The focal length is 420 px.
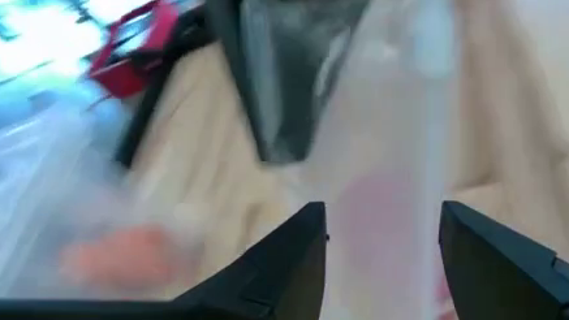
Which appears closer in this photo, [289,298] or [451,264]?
[289,298]

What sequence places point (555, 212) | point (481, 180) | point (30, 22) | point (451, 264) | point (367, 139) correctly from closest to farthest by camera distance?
1. point (451, 264)
2. point (555, 212)
3. point (481, 180)
4. point (367, 139)
5. point (30, 22)

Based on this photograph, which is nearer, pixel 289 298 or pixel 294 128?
pixel 289 298

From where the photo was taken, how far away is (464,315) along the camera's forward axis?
0.278 ft

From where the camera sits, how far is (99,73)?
2425 millimetres

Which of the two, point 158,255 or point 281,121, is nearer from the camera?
point 281,121

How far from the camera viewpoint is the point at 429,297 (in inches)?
9.87

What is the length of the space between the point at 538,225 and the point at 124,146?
0.465 m

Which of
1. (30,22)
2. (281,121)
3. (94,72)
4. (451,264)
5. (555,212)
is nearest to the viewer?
(451,264)

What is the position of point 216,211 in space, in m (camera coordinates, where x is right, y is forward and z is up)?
(-0.061, 0.401, -0.047)

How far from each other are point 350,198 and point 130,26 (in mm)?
2623

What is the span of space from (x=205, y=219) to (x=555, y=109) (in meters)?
0.305

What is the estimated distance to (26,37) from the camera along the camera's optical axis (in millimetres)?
3831

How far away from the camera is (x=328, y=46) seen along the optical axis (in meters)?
0.116

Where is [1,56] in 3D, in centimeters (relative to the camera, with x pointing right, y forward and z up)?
(-244.9, 393.9, 90.9)

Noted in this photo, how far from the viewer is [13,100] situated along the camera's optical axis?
3545 mm

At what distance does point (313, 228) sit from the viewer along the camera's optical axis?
8.8 cm

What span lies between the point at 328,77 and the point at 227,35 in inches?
1.19

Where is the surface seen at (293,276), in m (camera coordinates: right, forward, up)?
(0.002, 0.070, -0.019)

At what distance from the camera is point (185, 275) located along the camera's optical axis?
1.230 ft

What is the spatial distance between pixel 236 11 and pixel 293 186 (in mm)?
259

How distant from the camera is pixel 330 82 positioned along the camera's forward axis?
11.9 cm
